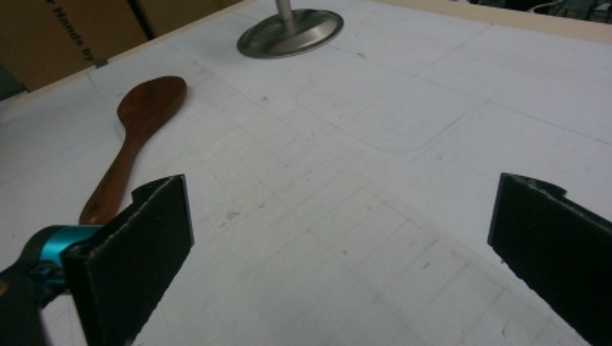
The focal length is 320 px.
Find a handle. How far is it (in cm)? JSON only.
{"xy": [98, 212], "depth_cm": 22.8}
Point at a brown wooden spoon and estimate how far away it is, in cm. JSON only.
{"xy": [152, 103], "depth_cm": 33.5}
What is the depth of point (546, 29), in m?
0.313
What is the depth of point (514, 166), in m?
0.201
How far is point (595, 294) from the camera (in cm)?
6.2
